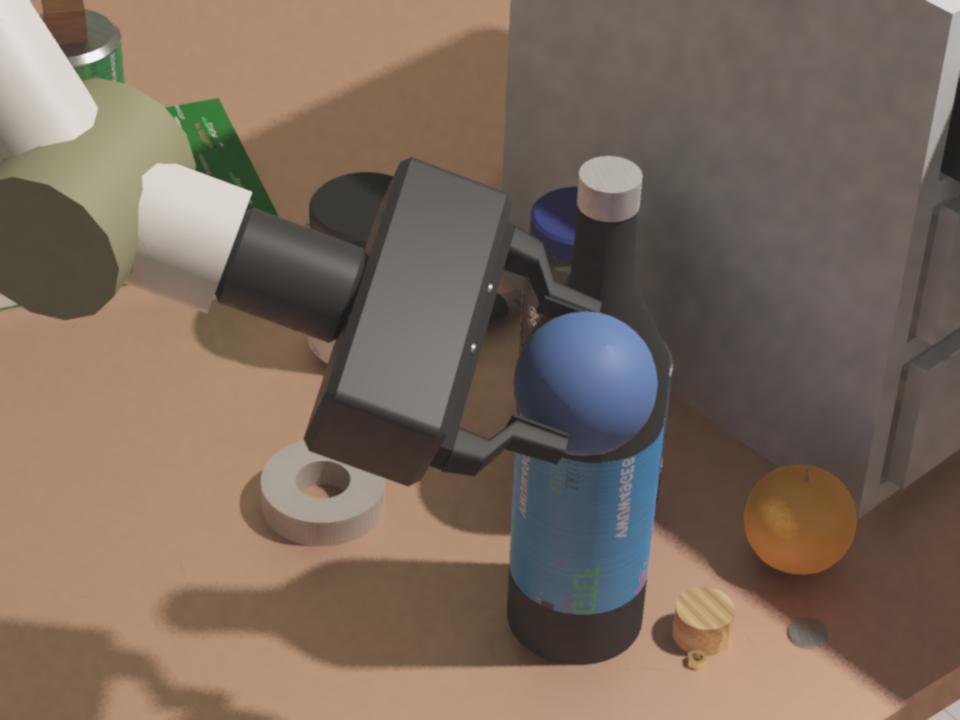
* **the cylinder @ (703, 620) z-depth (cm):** 126
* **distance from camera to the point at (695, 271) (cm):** 137
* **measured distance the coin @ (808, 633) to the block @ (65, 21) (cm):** 59
